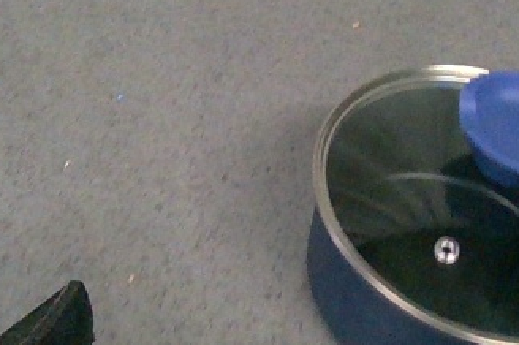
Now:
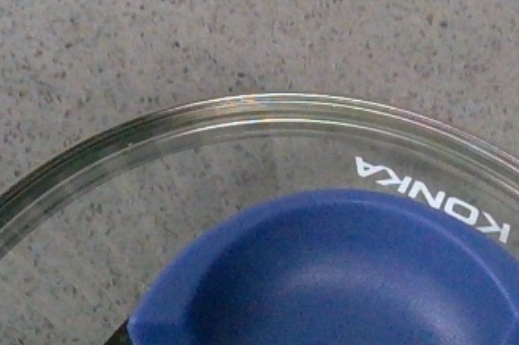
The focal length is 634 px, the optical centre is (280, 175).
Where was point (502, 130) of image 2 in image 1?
[151, 145]
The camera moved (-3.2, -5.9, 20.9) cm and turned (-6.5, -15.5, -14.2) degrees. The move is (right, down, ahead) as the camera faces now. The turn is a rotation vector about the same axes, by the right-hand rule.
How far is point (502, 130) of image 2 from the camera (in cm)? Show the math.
Match in image 1: (151, 145)
Lens distortion: small
With the camera's turn undone = (151, 145) rotated by (6.5, 15.5, 14.2) degrees = (342, 64)
Shift in x = 342 - 502 = -160 px
Pixels from centre = 342 - 280 = 62 px
Depth = (focal length * move right - pixels from centre * move ahead) / shift = (634 * (-3.2) - 62 * 20.9) / (-160) = (-2028.8 - 1295.8) / (-160) = -3324.6 / (-160) = 20.8 cm
